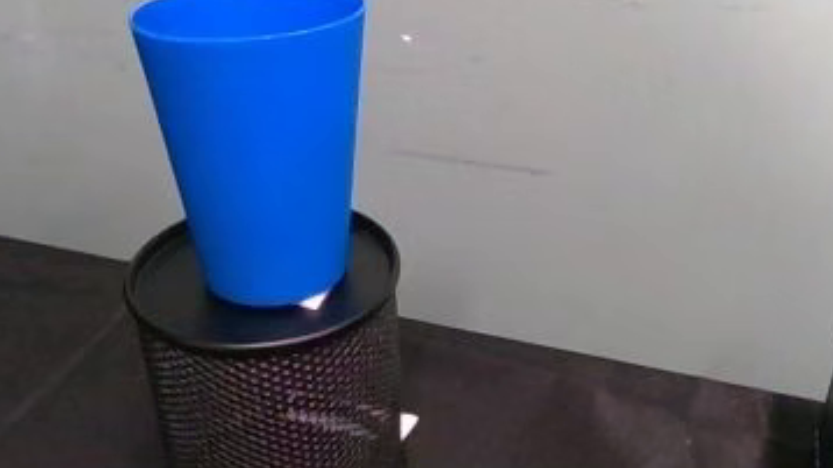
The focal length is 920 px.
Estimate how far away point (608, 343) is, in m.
0.711
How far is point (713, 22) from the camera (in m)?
0.567
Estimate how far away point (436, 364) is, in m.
0.396
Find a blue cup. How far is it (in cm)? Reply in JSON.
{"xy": [250, 61], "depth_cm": 22.3}
